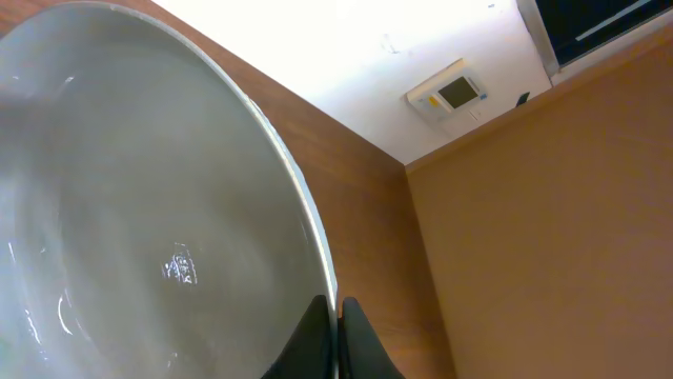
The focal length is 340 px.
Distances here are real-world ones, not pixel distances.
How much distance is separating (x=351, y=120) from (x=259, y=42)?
0.852 ft

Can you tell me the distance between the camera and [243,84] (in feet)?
1.774

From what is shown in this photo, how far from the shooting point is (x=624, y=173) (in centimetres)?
60.1

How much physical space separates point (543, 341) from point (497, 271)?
5.51 inches

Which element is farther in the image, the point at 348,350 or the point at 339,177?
the point at 339,177

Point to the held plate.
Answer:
[137, 211]

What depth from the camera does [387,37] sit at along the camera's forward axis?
56.4cm

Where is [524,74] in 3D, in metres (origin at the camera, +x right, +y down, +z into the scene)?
(0.377, -0.225, 0.669)

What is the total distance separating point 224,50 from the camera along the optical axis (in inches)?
21.28

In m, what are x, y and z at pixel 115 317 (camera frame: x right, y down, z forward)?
(-0.083, 0.049, 0.129)

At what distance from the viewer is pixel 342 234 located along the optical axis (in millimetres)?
571

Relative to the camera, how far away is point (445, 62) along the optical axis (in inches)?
24.46

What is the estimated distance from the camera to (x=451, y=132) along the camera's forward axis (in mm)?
805

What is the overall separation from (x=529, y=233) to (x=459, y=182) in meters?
0.185

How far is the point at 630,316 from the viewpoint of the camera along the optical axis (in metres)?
0.542

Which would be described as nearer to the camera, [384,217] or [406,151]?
[384,217]

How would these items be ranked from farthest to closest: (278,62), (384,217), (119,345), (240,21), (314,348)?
(384,217), (278,62), (240,21), (119,345), (314,348)

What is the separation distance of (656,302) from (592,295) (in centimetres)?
7.9
